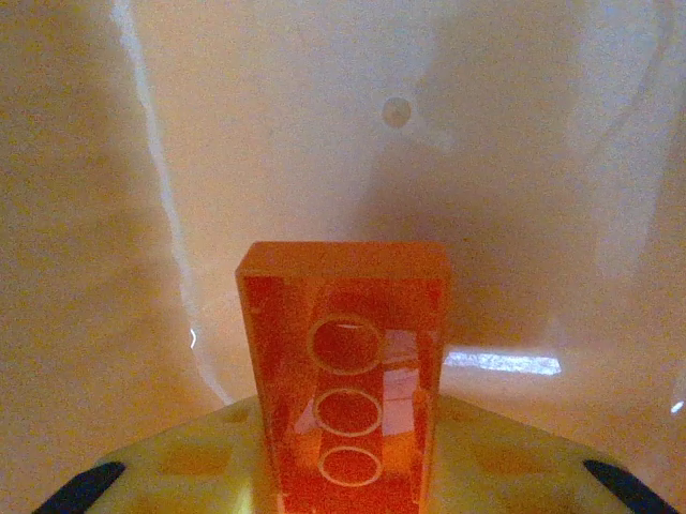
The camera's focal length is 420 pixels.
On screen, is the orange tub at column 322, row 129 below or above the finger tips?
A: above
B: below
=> A: above
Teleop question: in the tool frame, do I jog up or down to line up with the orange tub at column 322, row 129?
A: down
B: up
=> B: up
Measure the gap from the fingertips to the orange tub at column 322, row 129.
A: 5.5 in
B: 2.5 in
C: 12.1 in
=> B: 2.5 in
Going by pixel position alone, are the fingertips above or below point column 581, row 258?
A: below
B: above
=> A: below
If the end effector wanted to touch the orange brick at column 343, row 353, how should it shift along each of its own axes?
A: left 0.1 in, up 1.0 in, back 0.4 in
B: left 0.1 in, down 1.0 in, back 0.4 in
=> A: left 0.1 in, up 1.0 in, back 0.4 in
